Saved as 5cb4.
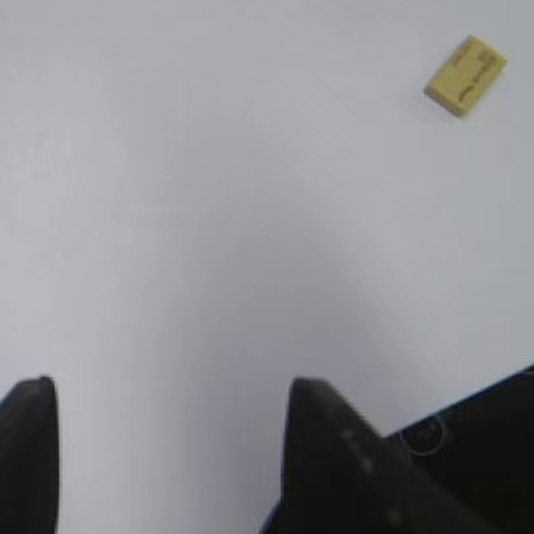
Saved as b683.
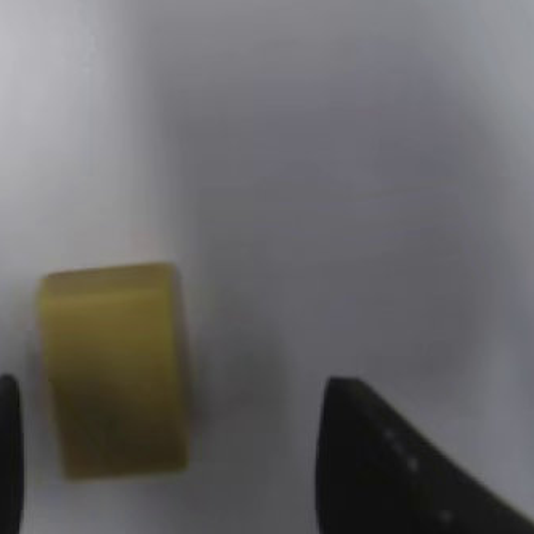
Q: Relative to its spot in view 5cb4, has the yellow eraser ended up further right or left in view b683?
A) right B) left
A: B)
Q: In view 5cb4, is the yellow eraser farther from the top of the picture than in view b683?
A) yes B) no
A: B)
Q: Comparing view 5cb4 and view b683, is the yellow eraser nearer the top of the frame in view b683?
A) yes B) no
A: B)
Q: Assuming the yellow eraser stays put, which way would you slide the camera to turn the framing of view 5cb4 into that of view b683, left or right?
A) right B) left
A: A)
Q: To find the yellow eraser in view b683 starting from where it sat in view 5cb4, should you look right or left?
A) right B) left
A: B)
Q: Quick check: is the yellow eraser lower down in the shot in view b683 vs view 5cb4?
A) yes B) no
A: A)
